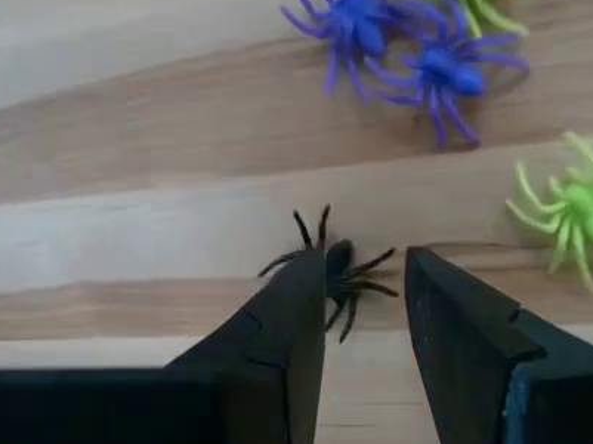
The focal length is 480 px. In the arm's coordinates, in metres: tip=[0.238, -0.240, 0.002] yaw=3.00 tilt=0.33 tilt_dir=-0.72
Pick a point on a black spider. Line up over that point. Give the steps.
Black spider: pixel (348, 283)
Spot straight below the gripper: (378, 253)
Gap right in the picture ≈ -0.008 m
Gap up in the picture ≈ -0.008 m
Picture right, in the arm's axes = (cos(yaw), sin(yaw)) = (cos(3.00), sin(3.00)) = (-0.990, 0.141)
Picture up, in the arm's axes = (-sin(yaw), cos(yaw)) = (-0.141, -0.990)
Move = gap right · picture right + gap up · picture up = -0.008 · (-0.990, 0.141) + (-0.008) · (-0.141, -0.990) = (0.009, 0.007) m
Target = tip + move = (0.238, -0.240) + (0.009, 0.007) = (0.247, -0.233) m
Length of the move = √(0.009² + 0.007²) = 0.011 m
Lined up before moving (within 0.02 m)? 0.011 < 0.02, so yes
